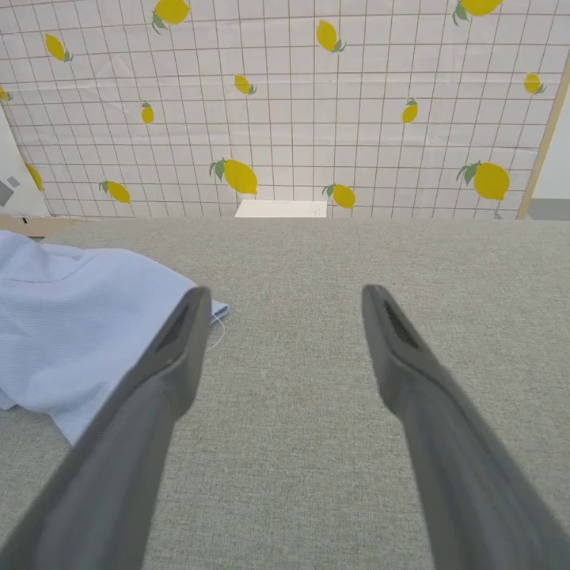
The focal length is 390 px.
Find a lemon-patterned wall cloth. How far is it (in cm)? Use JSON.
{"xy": [194, 105], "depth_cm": 87.0}
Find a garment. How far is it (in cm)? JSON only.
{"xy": [24, 329], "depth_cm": 22.7}
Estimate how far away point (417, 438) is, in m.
0.072
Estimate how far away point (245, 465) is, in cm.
21.4
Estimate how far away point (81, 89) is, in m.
0.879
